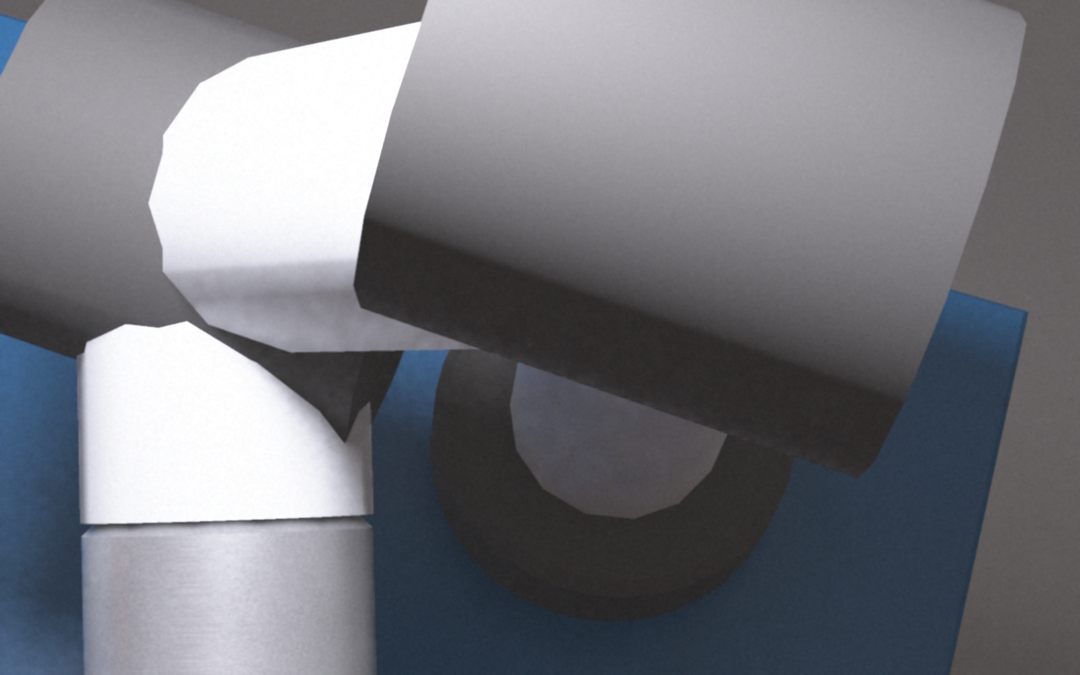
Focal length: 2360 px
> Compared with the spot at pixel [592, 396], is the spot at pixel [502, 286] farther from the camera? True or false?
false
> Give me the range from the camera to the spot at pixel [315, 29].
177.6 cm
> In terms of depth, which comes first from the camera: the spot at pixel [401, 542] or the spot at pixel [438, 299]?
the spot at pixel [438, 299]
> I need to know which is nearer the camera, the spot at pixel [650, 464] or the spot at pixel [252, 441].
the spot at pixel [252, 441]
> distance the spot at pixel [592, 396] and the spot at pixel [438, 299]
23.7 cm
